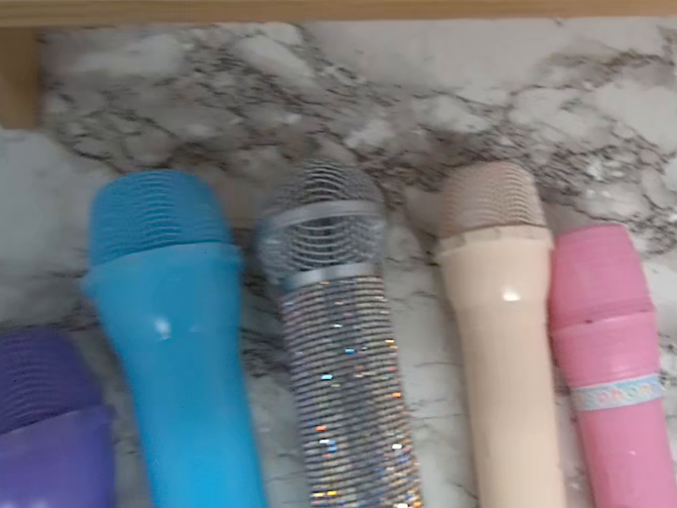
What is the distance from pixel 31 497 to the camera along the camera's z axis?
18.6 cm

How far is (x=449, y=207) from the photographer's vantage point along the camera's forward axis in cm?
21.9

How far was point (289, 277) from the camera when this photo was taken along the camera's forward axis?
0.212 metres

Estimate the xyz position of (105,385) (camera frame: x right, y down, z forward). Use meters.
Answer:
(-0.081, 0.045, 0.236)

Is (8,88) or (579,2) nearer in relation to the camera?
(579,2)

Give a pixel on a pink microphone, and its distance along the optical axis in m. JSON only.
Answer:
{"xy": [615, 415], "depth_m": 0.207}

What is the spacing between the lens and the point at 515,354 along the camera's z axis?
0.692ft

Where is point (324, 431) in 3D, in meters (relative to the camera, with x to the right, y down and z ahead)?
(-0.002, 0.057, 0.202)

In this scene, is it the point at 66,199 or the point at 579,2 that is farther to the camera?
the point at 66,199

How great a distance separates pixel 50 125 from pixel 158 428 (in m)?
0.127

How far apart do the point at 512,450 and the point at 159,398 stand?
12.3 cm

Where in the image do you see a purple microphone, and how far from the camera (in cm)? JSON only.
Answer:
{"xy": [22, 501], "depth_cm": 18.4}

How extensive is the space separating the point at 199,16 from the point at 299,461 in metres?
0.154

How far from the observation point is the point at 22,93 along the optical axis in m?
0.246

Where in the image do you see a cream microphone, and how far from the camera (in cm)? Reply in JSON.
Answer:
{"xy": [510, 387], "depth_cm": 20.9}

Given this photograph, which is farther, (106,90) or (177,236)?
(106,90)

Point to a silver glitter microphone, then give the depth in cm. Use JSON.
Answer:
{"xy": [356, 432], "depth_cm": 20.1}

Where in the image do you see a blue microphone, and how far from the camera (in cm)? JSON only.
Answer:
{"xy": [180, 387], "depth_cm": 20.4}

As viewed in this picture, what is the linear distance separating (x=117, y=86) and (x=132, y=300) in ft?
0.339

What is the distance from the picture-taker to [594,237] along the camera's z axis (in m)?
0.215

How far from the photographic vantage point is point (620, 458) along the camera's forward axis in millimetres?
206

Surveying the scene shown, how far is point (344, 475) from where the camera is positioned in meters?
0.198
